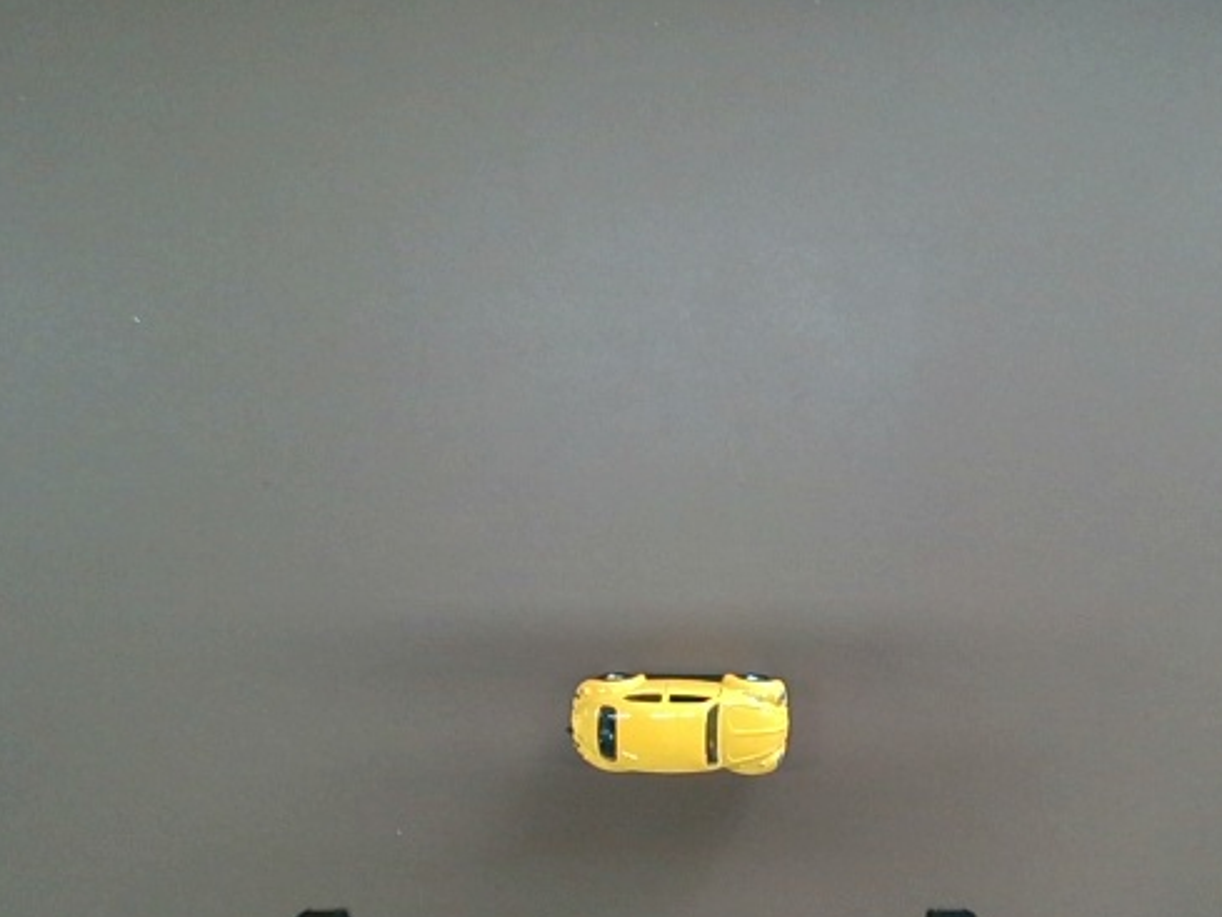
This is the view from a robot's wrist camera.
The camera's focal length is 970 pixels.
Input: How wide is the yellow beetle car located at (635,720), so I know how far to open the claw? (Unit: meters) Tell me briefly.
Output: The yellow beetle car located at (635,720) measures 0.045 m across.
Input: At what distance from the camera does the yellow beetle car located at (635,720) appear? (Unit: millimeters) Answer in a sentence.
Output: Seen from the camera, the yellow beetle car located at (635,720) lies at a depth of 452 mm.
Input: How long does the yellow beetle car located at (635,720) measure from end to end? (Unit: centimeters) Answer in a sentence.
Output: The longest measurement of the yellow beetle car located at (635,720) is around 10.5 cm.
